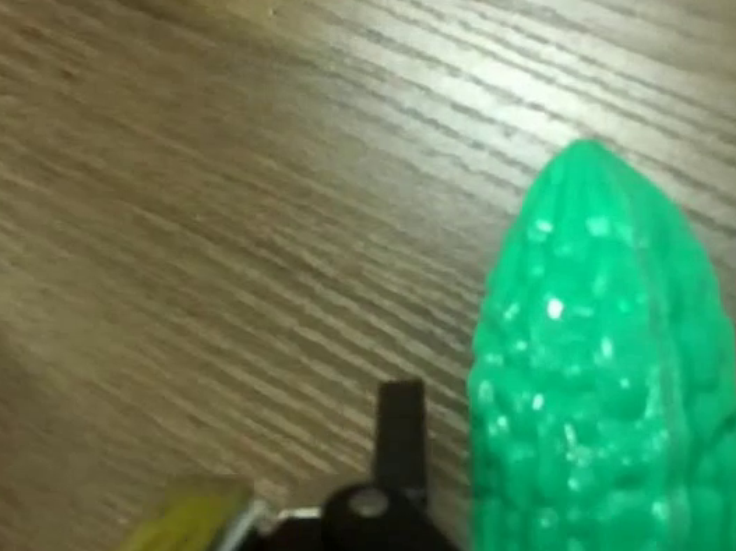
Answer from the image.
The surface at (274, 414) appears at a camera distance of 7.6 in.
The distance of the surface at (449, 251) from the surface at (247, 420) is about 1.9 in.
In this image, the depth of the surface at (687, 324) is roughly 5.6 in.
